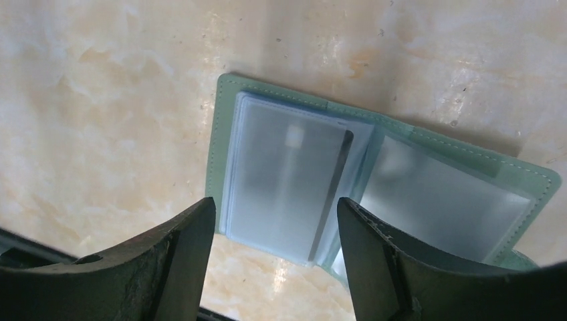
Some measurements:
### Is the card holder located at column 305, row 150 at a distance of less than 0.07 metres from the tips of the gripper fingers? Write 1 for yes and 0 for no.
1

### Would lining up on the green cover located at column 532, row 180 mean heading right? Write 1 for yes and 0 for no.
1

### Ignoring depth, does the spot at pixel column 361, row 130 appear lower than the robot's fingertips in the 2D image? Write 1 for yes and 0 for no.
0

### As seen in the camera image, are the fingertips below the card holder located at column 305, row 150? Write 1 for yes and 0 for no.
1

